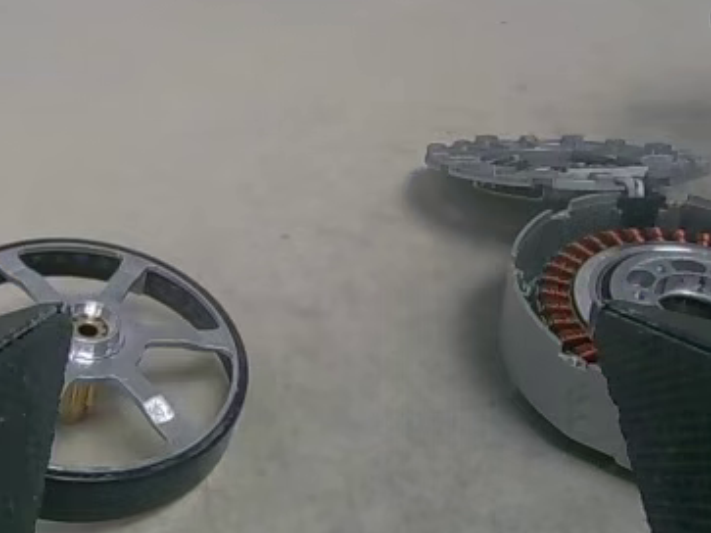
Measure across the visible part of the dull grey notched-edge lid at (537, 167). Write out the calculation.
True size ≈ 9.7 cm
Opposite edges: (429, 167), (710, 167)
Apparent size = 710 - 429 = 281 px
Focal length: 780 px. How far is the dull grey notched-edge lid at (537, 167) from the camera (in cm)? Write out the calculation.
Distance from the camera = focal length × true size / apparent size = 780 × 9.7 / 281 = 26.9 cm
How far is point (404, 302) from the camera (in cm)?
24.9
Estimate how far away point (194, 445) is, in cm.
18.5
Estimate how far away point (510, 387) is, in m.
0.22
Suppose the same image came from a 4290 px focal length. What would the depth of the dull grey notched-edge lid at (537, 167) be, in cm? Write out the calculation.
Distance from the camera = focal length × true size / apparent size = 4290 × 9.7 / 281 = 148.1 cm
